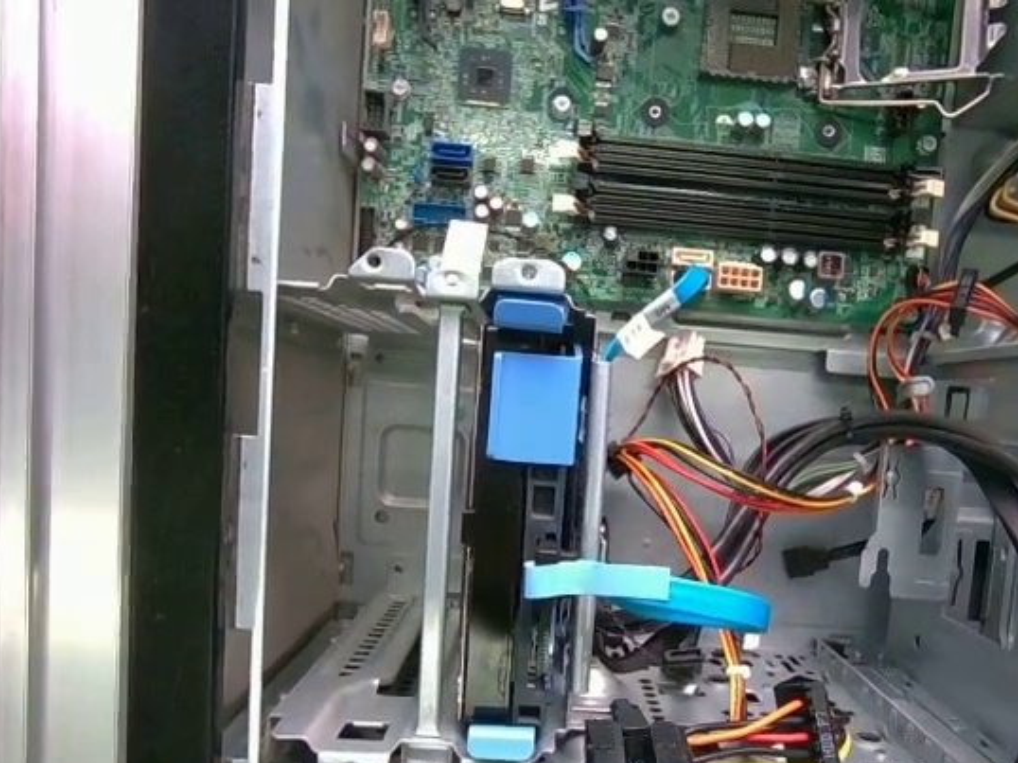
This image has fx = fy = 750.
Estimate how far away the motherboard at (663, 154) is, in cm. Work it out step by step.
True span ≈ 23.7 cm
Endpoints: (358, 135), (936, 171)
Span in pixels = √((936 − 358)² + (171 − 135)²) = 579 px
Distance from the camera = focal length × true span ÷ span in pixels = 750 × 23.7 ÷ 579 = 30.7 cm
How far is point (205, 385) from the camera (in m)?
0.159
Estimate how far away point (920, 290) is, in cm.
31.4
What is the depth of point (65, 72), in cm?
31.3
